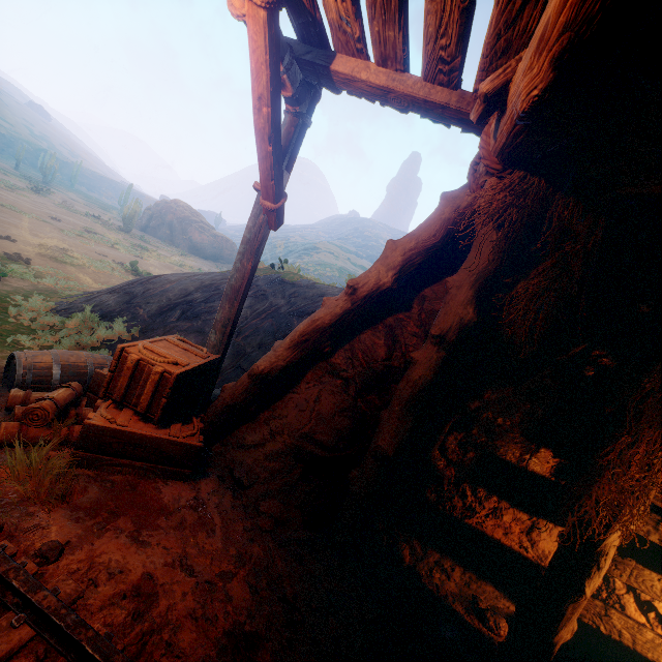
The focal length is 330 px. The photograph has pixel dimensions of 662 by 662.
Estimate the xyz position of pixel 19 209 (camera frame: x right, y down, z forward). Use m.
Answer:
(-15.58, -6.07, 16.53)

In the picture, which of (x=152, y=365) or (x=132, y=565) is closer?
(x=132, y=565)

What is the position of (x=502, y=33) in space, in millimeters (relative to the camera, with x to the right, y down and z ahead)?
(1118, -1943, 2162)

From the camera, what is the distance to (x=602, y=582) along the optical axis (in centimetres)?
372

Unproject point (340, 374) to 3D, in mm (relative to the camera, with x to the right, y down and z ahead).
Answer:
(115, 514, 3867)

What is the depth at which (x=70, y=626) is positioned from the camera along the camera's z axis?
190 centimetres

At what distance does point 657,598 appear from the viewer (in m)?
3.08

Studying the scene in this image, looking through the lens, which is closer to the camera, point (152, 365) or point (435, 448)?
point (152, 365)

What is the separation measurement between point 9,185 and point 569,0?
32076 millimetres

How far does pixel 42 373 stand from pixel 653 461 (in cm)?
615

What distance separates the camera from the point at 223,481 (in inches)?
145

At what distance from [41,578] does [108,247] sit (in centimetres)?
1920

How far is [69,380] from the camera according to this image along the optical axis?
13.1 feet

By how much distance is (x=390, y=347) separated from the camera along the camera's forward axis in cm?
377

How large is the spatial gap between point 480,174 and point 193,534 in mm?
4147

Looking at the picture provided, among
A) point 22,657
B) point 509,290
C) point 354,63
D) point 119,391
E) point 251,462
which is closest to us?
point 22,657

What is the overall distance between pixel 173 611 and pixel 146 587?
0.86 ft

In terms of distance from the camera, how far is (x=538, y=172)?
8.27ft

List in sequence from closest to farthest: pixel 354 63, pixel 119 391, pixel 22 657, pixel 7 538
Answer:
1. pixel 22 657
2. pixel 7 538
3. pixel 354 63
4. pixel 119 391

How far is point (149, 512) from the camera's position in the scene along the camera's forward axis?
2971 millimetres

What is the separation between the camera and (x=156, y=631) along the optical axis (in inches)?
84.9

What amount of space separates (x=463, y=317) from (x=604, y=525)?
7.06ft
